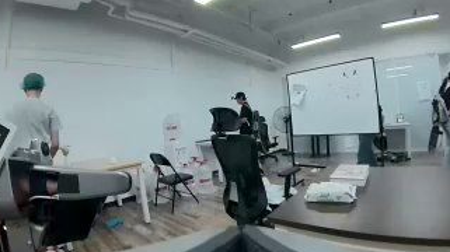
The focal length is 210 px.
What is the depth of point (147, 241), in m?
1.837
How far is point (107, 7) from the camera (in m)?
2.807
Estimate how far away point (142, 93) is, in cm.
327.2
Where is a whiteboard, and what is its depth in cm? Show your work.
Location: (331, 100)
Endpoints: (330, 65), (335, 134)
Apparent span = √((335 − 330)² + (134 − 65)²) = 69 px
Physical span ≈ 88.3 cm
Distance = focal length × physical span / apparent span = 210 × 88.3 / 69 = 268.7 cm
